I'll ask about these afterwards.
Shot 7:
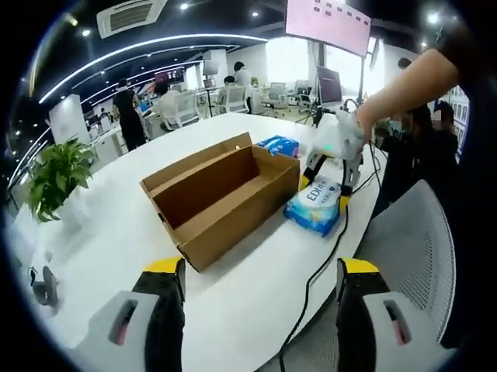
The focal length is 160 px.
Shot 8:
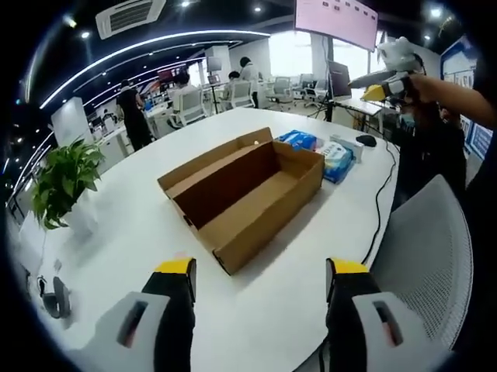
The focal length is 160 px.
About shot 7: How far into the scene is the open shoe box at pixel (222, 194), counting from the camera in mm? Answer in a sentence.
Measured from the camera, the open shoe box at pixel (222, 194) is 402 millimetres away.
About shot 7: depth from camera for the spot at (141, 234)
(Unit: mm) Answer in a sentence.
Along the camera's viewing axis, the spot at (141, 234) is 314 millimetres out.
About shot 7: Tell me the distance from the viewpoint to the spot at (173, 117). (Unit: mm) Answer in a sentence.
As far as I can tell, the spot at (173, 117) is 2049 millimetres from the camera.
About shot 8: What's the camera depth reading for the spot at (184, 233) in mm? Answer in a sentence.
As far as I can tell, the spot at (184, 233) is 328 millimetres from the camera.
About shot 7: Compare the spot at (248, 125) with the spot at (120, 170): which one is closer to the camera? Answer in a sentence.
Measured from the camera, the closer of the spot at (248, 125) and the spot at (120, 170) is the spot at (120, 170).
